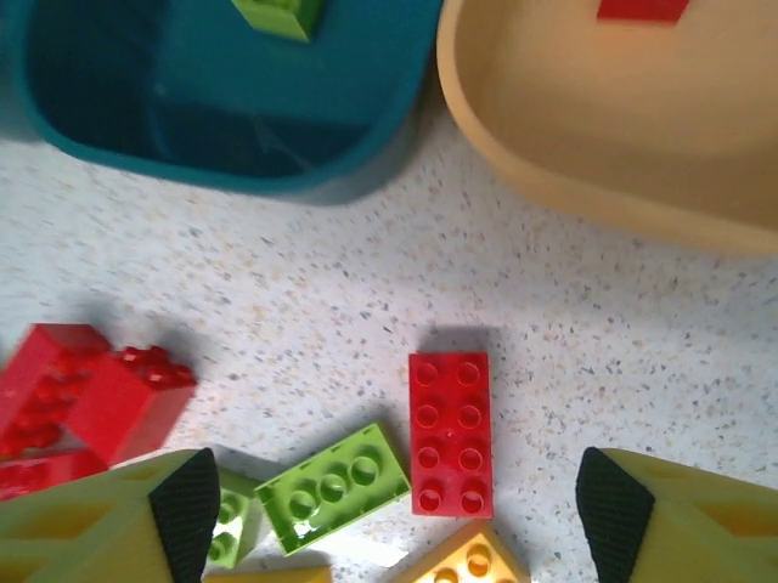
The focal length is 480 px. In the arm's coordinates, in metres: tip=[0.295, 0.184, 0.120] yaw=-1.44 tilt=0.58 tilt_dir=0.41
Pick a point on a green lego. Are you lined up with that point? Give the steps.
Green lego: at (331, 484)
Where the gripper would land: (440, 408)
Offset right in the image ≈ -0.048 m
Offset up in the image ≈ -0.035 m
Image right, in the arm's axes = (cos(yaw), sin(yaw)) = (cos(-1.44), sin(-1.44)) = (0.130, -0.991)
Image up, in the arm's axes = (-sin(yaw), cos(yaw)) = (0.991, 0.130)
Move = offset right * image right + offset up * image up = -0.048 * (0.130, -0.991) + (-0.035) * (0.991, 0.130) = (-0.041, 0.043) m
Goal = tip + move = (0.295, 0.184) + (-0.041, 0.043) = (0.254, 0.227) m
Length of the move = sqrt((-0.041)^2 + 0.043^2) = 0.059 m
Lined up (within 0.02 m)? 0.059 >= 0.02, so no
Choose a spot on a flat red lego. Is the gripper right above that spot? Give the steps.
Flat red lego: at (450, 431)
Where the gripper would land: (440, 408)
Offset right in the image ≈ 0.004 m
Offset up in the image ≈ -0.010 m
Image right, in the arm's axes = (cos(yaw), sin(yaw)) = (cos(-1.44), sin(-1.44)) = (0.130, -0.991)
Image up, in the arm's axes = (-sin(yaw), cos(yaw)) = (0.991, 0.130)
Move = offset right * image right + offset up * image up = 0.004 * (0.130, -0.991) + (-0.010) * (0.991, 0.130) = (-0.009, -0.005) m
Goal = tip + move = (0.295, 0.184) + (-0.009, -0.005) = (0.286, 0.179) m
Length of the move = sqrt((-0.009)^2 + (-0.005)^2) = 0.010 m
Lined up (within 0.02 m)? 0.010 < 0.02, so yes
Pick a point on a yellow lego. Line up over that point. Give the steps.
Yellow lego: at (468, 560)
Where the gripper would land: (440, 408)
Offset right in the image ≈ 0.010 m
Offset up in the image ≈ -0.057 m
Image right, in the arm's axes = (cos(yaw), sin(yaw)) = (cos(-1.44), sin(-1.44)) = (0.130, -0.991)
Image up, in the arm's axes = (-sin(yaw), cos(yaw)) = (0.991, 0.130)
Move = offset right * image right + offset up * image up = 0.010 * (0.130, -0.991) + (-0.057) * (0.991, 0.130) = (-0.055, -0.017) m
Goal = tip + move = (0.295, 0.184) + (-0.055, -0.017) = (0.240, 0.167) m
Length of the move = sqrt((-0.055)^2 + (-0.017)^2) = 0.058 m
Lined up to begin with (within 0.02 m)? 0.058 >= 0.02, so no
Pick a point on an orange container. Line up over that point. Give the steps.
Orange container: at (608, 146)
Where the gripper would land: (440, 408)
Offset right in the image ≈ 0.071 m
Offset up in the image ≈ 0.106 m
Image right, in the arm's axes = (cos(yaw), sin(yaw)) = (cos(-1.44), sin(-1.44)) = (0.130, -0.991)
Image up, in the arm's axes = (-sin(yaw), cos(yaw)) = (0.991, 0.130)
Move = offset right * image right + offset up * image up = 0.071 * (0.130, -0.991) + 0.106 * (0.991, 0.130) = (0.114, -0.057) m
Goal = tip + move = (0.295, 0.184) + (0.114, -0.057) = (0.409, 0.127) m
Length of the move = sqrt(0.114^2 + (-0.057)^2) = 0.127 m
Lined up to begin with (within 0.02 m)? 0.127 >= 0.02, so no
